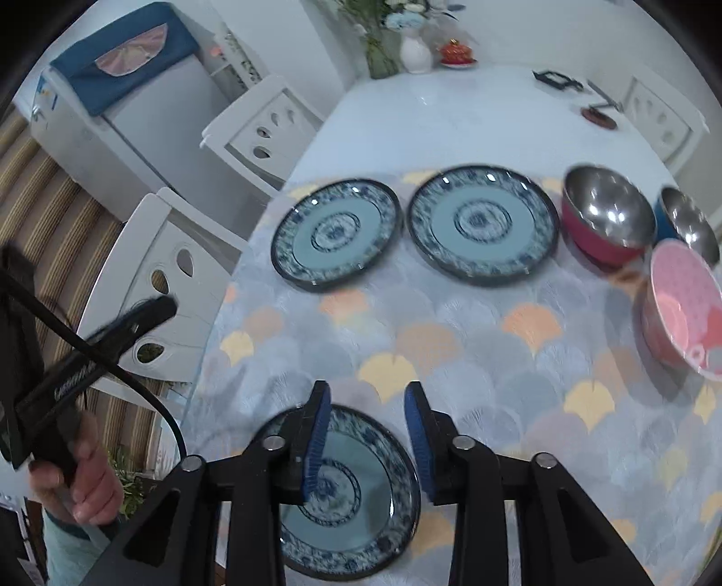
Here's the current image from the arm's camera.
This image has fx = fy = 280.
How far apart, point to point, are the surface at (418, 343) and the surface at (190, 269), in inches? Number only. 17.1
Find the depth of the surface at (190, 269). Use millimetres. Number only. 444
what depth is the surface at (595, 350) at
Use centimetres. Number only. 19.1
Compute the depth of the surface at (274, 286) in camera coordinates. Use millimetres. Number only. 340
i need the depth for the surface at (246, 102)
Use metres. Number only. 0.454
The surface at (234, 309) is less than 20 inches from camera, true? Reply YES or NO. YES.
